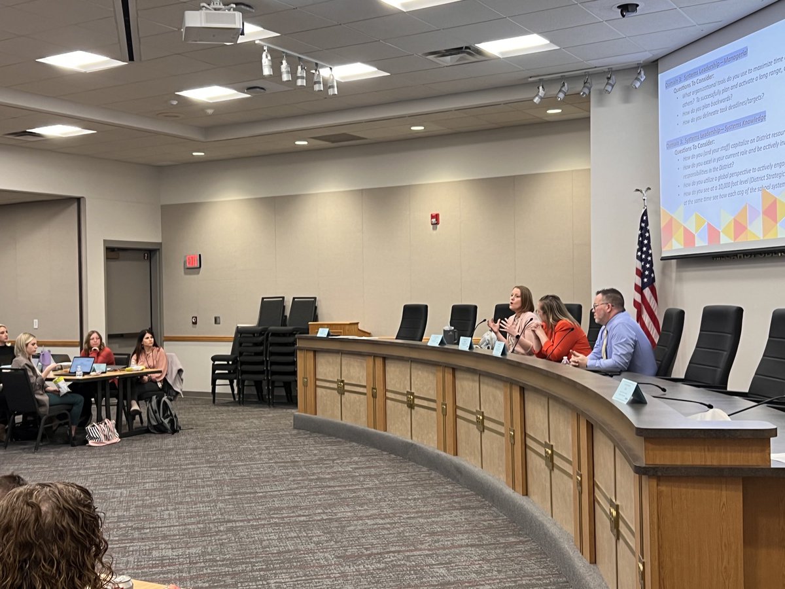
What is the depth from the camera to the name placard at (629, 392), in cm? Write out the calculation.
Opposite edges: (612, 398), (645, 398)
Physical size parallel to the image plane ≈ 11.9 cm
Size in pixels = 645 − 612 = 33 px
Focal length ≈ 830 px
Distance from the camera = focal length × physical size / size in pixels = 830 × 11.9 / 33 = 299.3 cm
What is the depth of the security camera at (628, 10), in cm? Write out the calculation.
Opposite edges: (619, 11), (639, 5)
Physical size parallel to the image plane ≈ 15.9 cm
Size in pixels = √((639 − 619)² + (11 − 5)²) = 21 px
Distance from the camera = focal length × physical size / size in pixels = 830 × 15.9 / 21 = 628.4 cm
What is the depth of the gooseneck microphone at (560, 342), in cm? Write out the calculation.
Opposite edges: (572, 326), (548, 360)
Physical size parallel to the image plane ≈ 30.2 cm
Size in pixels = √((572 − 548)² + (360 − 326)²) = 42 px
Distance from the camera = focal length × physical size / size in pixels = 830 × 30.2 / 42 = 596.8 cm
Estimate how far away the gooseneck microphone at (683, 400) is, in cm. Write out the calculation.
Opposite edges: (653, 395), (713, 407)
Physical size parallel to the image plane ≈ 24.9 cm
Size in pixels = √((713 − 653)² + (407 − 395)²) = 61 px
Distance from the camera = focal length × physical size / size in pixels = 830 × 24.9 / 61 = 338.8 cm
